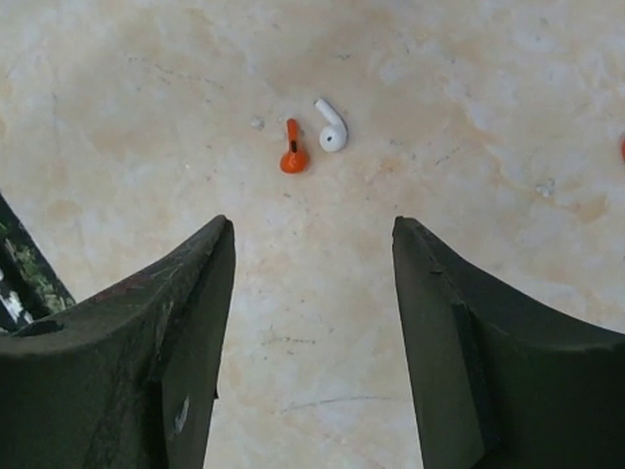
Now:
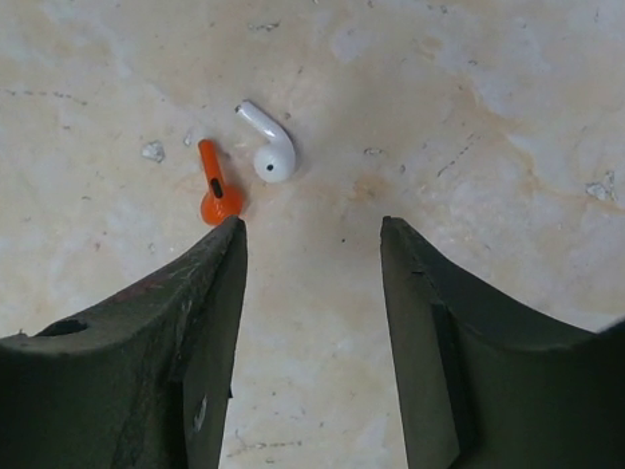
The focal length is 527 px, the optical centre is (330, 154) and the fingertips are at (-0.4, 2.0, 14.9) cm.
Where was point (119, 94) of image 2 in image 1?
[244, 85]
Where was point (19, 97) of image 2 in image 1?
[183, 78]
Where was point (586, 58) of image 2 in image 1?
[542, 102]
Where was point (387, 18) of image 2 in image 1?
[417, 60]
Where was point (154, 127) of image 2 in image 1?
[261, 108]
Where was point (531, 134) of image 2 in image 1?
[501, 146]
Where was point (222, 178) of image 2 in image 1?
[297, 145]
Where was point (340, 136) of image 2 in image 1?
[376, 129]
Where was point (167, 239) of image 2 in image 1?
[254, 180]
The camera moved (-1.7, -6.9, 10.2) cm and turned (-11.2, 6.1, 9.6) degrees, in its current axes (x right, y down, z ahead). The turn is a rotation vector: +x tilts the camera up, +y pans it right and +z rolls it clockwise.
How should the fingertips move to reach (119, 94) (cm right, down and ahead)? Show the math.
Same point in image 1: (244, 85)
Lens distortion: small
Without the rotation = (244, 85) rotated by (11.2, -6.1, -9.6) degrees = (160, -5)
Disparity in y = -5 - 94 = -99 px
Pixels from centre = -5 - 154 = -159 px
Depth = (focal length * move down - pixels from centre * move ahead) / disparity = (527 * (-6.9) - (-159) * 10.2) / (-99) = (-3636.3 - (-1621.8)) / (-99) = -2014.5 / (-99) = 20.3 cm
Right of the camera = (x - centre x) * depth / focal length = (119 - 330) * 20.3 / 527 = -8.1 cm
Down from the camera = (y - centre y) * depth / focal length = (94 - 154) * 20.3 / 527 = -2.3 cm
Offset = (right, down, depth) - fingertips = (-8.1, -2.3, 20.3) - (-0.4, 2.0, 14.9) = (-7.7, -4.3, 5.4) cm
If I closed now, would that point be between the fingertips? no
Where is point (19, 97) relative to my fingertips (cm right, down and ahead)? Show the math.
Same point in image 1: (183, 78)
Lens distortion: small
Without the rotation = (183, 78) rotated by (11.2, -6.1, -9.6) degrees = (91, -3)
Disparity in y = -3 - 97 = -100 px
Pixels from centre = -3 - 154 = -157 px
Depth = (focal length * move down - pixels from centre * move ahead) / disparity = (527 * (-6.9) - (-157) * 10.2) / (-100) = (-3636.3 - (-1601.4)) / (-100) = -2034.9 / (-100) = 20.3 cm
Right of the camera ~ -12.1 cm
Down from the camera ~ -2.2 cm
Offset = (right, down, depth) - fingertips = (-12.1, -2.2, 20.3) - (-0.4, 2.0, 14.9) = (-11.7, -4.2, 5.4) cm
If I closed now, would that point be between the fingertips? no
